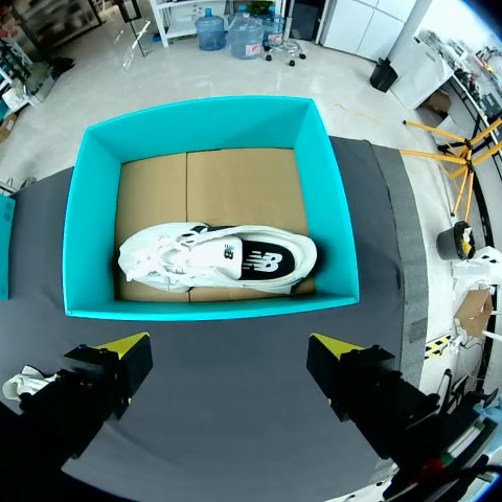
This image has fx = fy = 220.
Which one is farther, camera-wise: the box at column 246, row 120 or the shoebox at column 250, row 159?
The shoebox
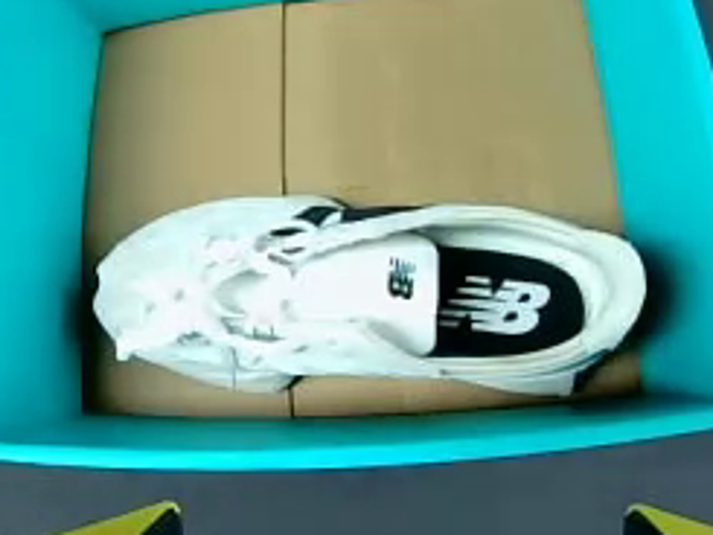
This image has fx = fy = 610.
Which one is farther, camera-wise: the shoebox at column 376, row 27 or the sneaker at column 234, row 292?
The shoebox
